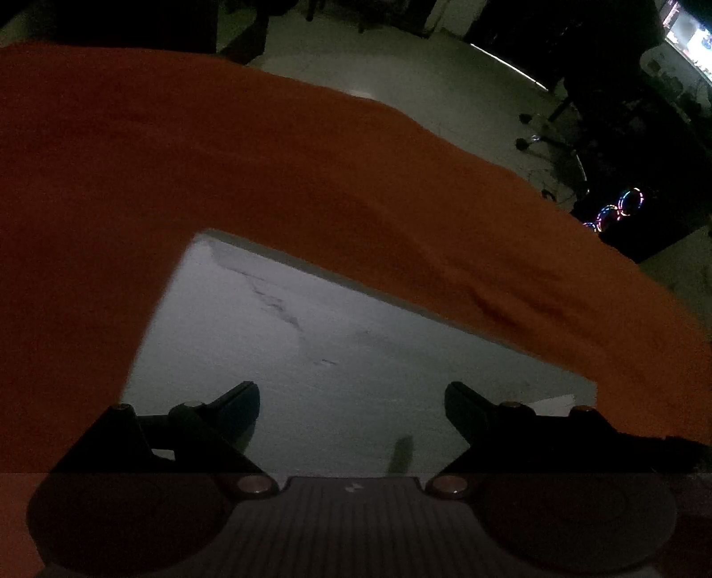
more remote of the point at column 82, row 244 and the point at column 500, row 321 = point at column 500, row 321
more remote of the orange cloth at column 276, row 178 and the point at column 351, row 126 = point at column 351, row 126
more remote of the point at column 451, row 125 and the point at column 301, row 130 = point at column 451, row 125
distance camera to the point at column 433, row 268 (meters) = 0.27
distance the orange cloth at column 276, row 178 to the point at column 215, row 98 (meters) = 0.14
